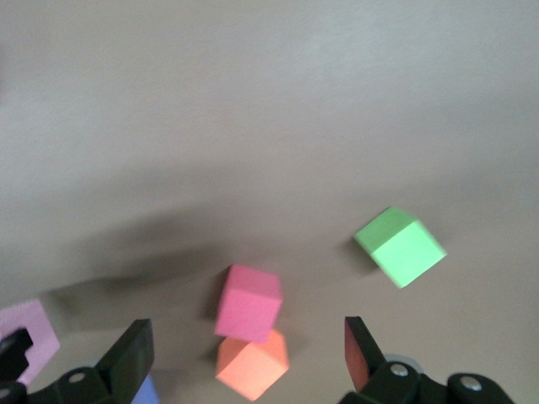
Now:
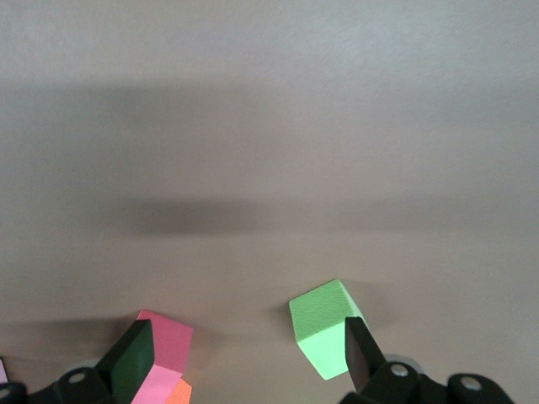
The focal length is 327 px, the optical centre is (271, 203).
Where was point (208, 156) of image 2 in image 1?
[271, 119]
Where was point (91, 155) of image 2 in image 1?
[182, 135]
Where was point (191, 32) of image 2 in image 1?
[246, 26]
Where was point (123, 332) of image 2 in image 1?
[219, 289]
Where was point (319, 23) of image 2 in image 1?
out of view
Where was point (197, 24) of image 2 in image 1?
[250, 20]
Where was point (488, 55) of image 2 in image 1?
out of view
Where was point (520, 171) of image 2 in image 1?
[520, 82]
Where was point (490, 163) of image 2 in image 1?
[493, 81]
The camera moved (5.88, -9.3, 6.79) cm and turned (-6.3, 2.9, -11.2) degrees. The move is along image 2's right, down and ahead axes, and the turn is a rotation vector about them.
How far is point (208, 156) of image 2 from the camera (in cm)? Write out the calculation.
Same point in image 1: (271, 119)
Lens distortion: small
With the camera's turn undone = (271, 119) rotated by (6.3, -2.9, 11.2) degrees = (275, 80)
Parallax in y = 80 - 156 = -76 px
Pixels from centre = 80 - 203 = -123 px
Depth = (focal length * move down - pixels from centre * move ahead) / parallax = (327 * (-9.3) - (-123) * 6.79) / (-76) = (-3041.1 - (-835.17)) / (-76) = -2205.93 / (-76) = 29.0 cm
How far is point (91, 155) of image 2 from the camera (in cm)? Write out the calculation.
Same point in image 1: (182, 135)
Lens distortion: small
With the camera's turn undone = (182, 135) rotated by (6.3, -2.9, 11.2) degrees = (180, 77)
Parallax in x = 180 - 91 = 89 px
Pixels from centre = 180 - 271 = -91 px
Depth = (focal length * move right - pixels from centre * move ahead) / parallax = (327 * 5.88 - (-91) * 6.79) / 89 = (1922.76 - (-617.89)) / 89 = 2540.65 / 89 = 28.5 cm
